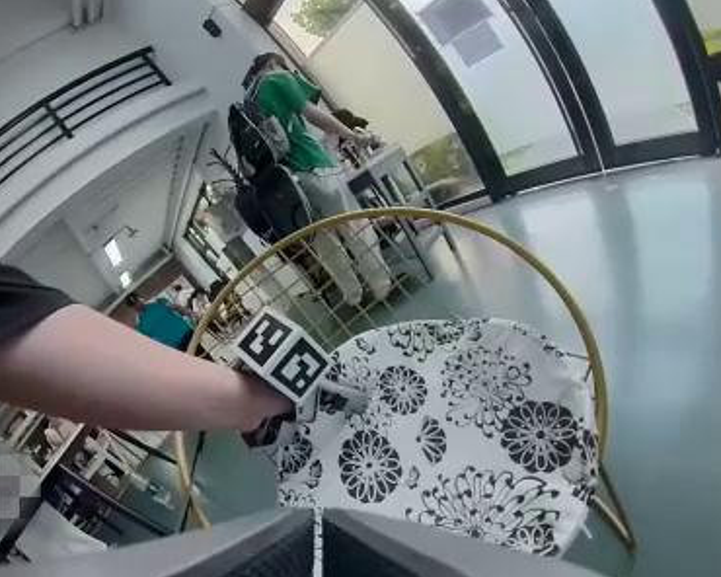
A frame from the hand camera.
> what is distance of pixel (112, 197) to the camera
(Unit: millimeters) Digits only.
3007
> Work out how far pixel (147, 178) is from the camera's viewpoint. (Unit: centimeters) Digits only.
340.8
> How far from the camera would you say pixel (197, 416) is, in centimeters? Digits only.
24.9
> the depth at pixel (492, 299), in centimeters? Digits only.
131.8
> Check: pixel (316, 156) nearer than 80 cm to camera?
No
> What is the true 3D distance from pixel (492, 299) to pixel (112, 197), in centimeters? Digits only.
422.8
